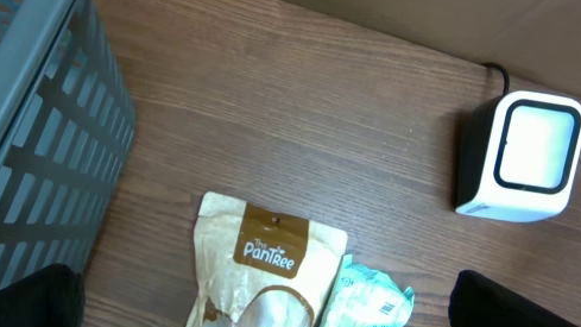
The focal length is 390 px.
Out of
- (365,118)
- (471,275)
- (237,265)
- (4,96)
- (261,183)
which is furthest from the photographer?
(365,118)

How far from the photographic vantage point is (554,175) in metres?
0.381

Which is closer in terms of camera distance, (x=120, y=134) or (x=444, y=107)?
(x=120, y=134)

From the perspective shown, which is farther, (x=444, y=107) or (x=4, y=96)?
(x=444, y=107)

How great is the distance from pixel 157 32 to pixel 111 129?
0.183 metres

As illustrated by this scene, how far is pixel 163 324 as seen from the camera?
14.80 inches

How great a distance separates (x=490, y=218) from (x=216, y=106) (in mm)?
325

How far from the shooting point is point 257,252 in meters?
0.368

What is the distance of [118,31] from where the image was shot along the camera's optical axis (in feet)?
1.395

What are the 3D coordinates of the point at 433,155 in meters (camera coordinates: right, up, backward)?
(0.159, 0.010, -0.446)

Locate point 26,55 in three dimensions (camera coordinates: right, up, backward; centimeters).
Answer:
(-9.5, 3.9, -13.0)

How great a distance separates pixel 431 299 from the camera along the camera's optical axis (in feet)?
1.364

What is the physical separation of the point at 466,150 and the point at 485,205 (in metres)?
0.066

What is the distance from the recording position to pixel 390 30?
46.6 cm

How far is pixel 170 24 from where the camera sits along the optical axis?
435mm

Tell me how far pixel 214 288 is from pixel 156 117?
191mm

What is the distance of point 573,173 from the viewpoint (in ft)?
1.251

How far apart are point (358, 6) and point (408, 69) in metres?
0.094

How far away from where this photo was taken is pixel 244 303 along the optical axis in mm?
353

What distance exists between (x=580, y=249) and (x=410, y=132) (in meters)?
0.224

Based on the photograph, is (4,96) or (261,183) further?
(261,183)

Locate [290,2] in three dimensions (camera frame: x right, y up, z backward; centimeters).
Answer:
(-0.1, 19.3, -45.9)

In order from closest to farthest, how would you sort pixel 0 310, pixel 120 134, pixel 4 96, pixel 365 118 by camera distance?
pixel 0 310 → pixel 4 96 → pixel 120 134 → pixel 365 118
